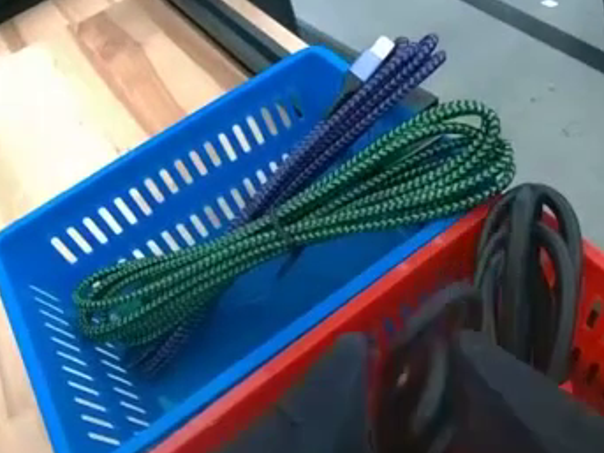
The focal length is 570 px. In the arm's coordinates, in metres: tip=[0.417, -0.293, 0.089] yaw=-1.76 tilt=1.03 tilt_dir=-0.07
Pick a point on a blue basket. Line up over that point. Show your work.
Blue basket: at (159, 201)
Where the gripper would land: (430, 429)
Offset right in the image ≈ -0.105 m
Offset up in the image ≈ 0.112 m
Image right, in the arm's axes = (cos(yaw), sin(yaw)) = (cos(-1.76), sin(-1.76)) = (-0.188, -0.982)
Image up, in the arm's axes = (-sin(yaw), cos(yaw)) = (0.982, -0.188)
Move = offset right * image right + offset up * image up = -0.105 * (-0.188, -0.982) + 0.112 * (0.982, -0.188) = (0.130, 0.082) m
New position = tip + move = (0.417, -0.293) + (0.130, 0.082) = (0.547, -0.211) m
Length of the move = sqrt(0.130^2 + 0.082^2) = 0.154 m
Lined up to begin with (within 0.02 m)? 0.154 >= 0.02, so no
